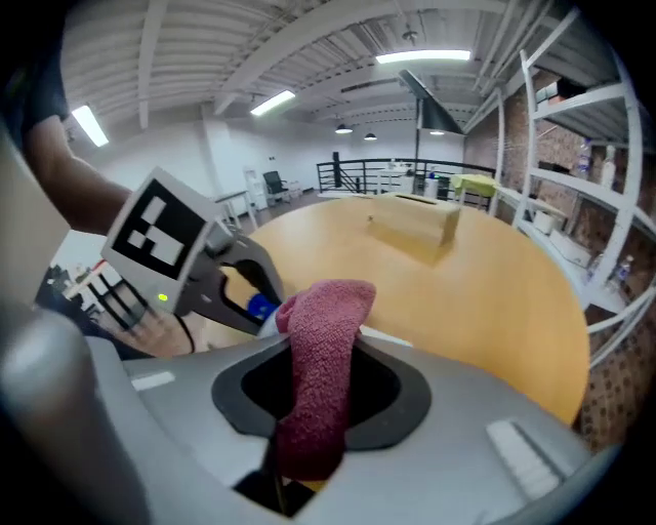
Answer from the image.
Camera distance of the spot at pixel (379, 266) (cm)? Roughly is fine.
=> 29 cm
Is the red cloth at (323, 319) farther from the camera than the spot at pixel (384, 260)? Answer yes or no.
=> No
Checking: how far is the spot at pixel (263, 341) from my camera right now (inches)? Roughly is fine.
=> 3 in
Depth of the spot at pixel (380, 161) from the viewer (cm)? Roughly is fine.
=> 318 cm
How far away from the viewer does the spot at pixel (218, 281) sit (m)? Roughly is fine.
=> 0.13 m
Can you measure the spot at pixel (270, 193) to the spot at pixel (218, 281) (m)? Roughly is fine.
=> 4.53 m
